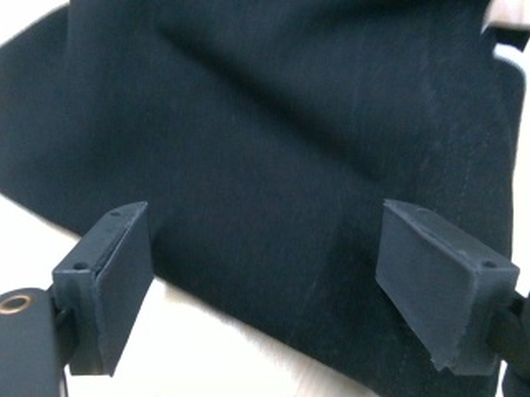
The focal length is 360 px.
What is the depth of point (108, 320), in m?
0.072
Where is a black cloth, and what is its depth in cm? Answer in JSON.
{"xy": [262, 114], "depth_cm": 15.5}
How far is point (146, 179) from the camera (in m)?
0.138
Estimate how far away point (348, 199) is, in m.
0.128
